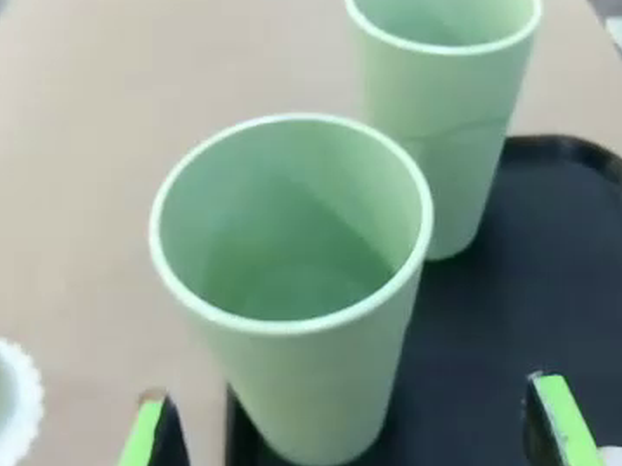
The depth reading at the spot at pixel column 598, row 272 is 351 mm.
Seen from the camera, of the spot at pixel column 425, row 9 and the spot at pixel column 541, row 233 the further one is the spot at pixel column 541, row 233.
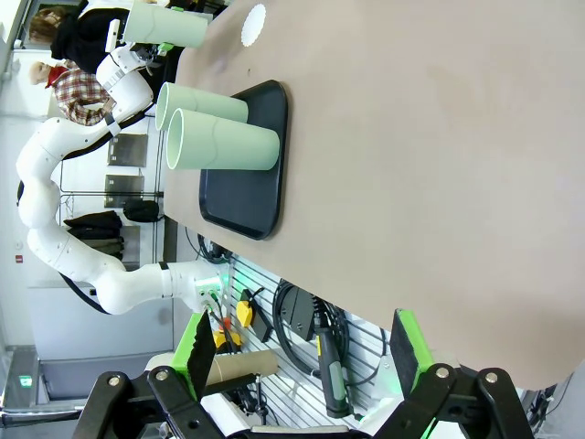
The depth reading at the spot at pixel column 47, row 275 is 3436 mm.
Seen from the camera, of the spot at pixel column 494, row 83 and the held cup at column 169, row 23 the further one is the held cup at column 169, row 23.
